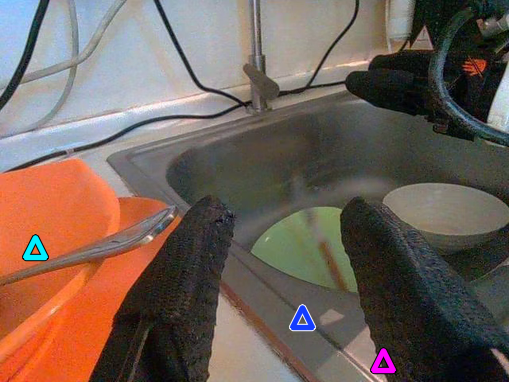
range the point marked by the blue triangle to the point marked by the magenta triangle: 102 millimetres
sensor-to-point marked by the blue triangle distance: 174 millimetres
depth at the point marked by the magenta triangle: 76 millimetres
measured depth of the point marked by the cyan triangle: 192 millimetres
